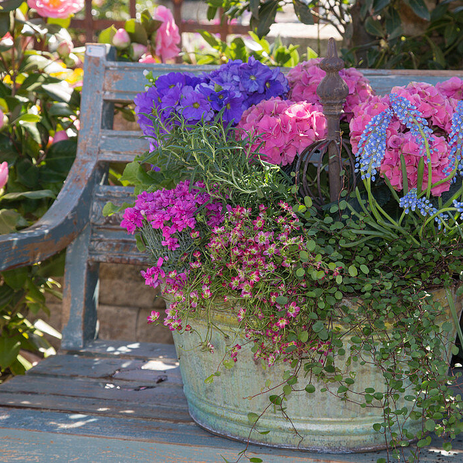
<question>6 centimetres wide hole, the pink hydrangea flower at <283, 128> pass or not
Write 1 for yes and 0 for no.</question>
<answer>0</answer>
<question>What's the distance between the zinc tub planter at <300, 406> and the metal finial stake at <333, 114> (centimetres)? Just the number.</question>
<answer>40.3</answer>
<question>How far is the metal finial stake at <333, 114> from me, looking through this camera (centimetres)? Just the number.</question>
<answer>124.3</answer>
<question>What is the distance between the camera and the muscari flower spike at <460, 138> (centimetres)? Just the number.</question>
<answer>121.0</answer>
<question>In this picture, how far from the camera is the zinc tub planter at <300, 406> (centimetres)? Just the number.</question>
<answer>121.3</answer>
